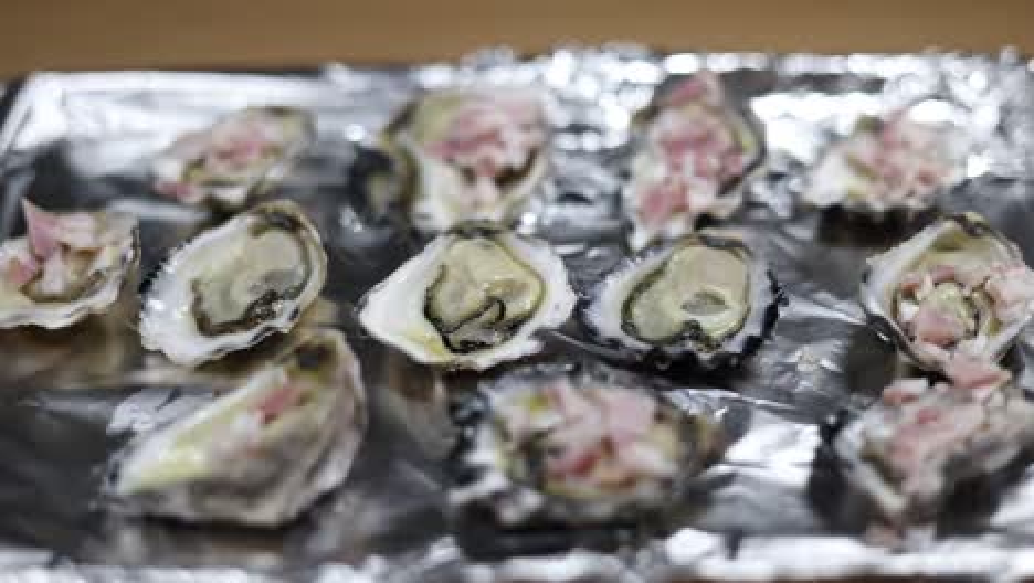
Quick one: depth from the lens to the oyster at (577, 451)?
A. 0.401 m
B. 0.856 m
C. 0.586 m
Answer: C
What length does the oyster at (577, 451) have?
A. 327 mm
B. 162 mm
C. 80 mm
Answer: C
